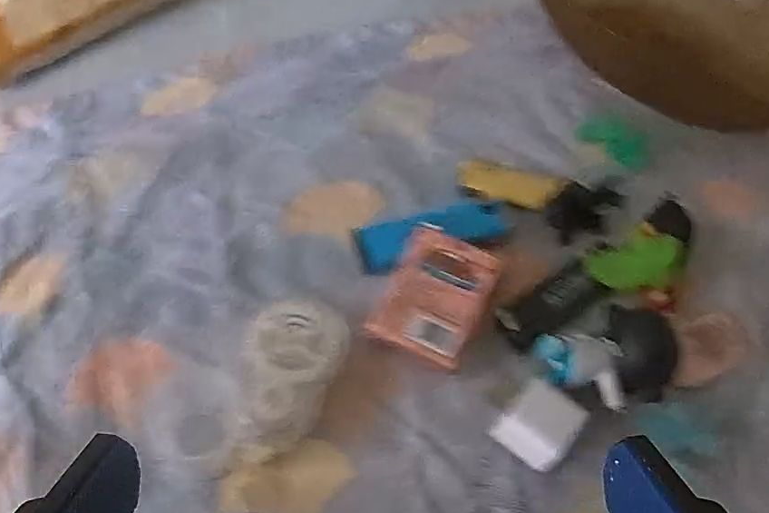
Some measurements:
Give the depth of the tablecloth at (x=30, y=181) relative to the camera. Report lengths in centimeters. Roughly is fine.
30
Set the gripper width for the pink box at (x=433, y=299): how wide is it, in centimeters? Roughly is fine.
4
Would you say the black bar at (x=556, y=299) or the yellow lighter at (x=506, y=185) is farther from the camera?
yellow lighter
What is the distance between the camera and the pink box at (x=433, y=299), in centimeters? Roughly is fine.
24
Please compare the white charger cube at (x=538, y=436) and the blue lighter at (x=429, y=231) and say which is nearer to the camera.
white charger cube
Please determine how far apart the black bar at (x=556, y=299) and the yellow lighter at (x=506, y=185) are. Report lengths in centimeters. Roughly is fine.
8
